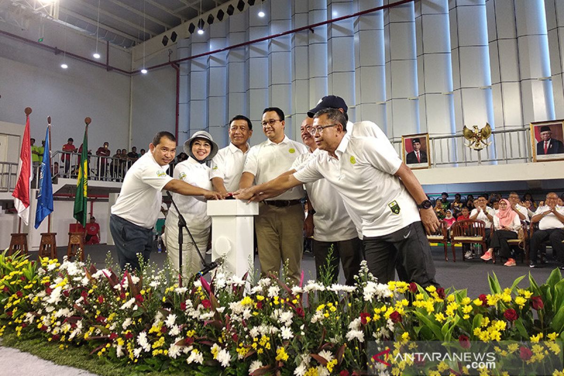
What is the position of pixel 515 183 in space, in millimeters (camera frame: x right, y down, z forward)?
(6357, -122, 10133)

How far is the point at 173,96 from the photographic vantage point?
49.3ft

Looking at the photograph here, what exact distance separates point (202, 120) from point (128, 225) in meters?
11.9

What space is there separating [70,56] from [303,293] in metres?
15.4

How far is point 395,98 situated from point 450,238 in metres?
5.59

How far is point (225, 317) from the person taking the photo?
56.4 inches

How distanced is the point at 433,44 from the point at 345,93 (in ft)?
9.17

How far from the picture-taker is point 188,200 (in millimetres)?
2691

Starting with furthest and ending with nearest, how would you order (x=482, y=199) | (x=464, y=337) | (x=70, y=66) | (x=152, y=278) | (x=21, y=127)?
(x=70, y=66)
(x=21, y=127)
(x=482, y=199)
(x=152, y=278)
(x=464, y=337)

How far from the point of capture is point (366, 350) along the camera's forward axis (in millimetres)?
1188

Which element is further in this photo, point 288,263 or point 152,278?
point 288,263

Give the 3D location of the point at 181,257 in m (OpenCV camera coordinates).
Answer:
(-0.63, 0.44, 2.34)

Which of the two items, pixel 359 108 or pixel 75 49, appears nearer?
pixel 359 108

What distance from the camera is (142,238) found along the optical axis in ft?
8.66

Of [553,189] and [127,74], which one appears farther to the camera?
[127,74]

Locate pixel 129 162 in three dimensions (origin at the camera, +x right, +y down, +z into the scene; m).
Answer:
(-5.03, -0.84, 12.22)

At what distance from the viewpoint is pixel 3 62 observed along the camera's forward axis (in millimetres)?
12023

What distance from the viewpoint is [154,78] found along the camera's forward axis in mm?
15320

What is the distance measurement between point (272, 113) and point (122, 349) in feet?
5.63

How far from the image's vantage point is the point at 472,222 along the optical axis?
673 centimetres

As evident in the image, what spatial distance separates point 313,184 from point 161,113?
1389 centimetres

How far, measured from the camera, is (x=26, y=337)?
2020 mm

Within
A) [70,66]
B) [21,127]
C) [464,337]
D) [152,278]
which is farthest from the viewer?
[70,66]
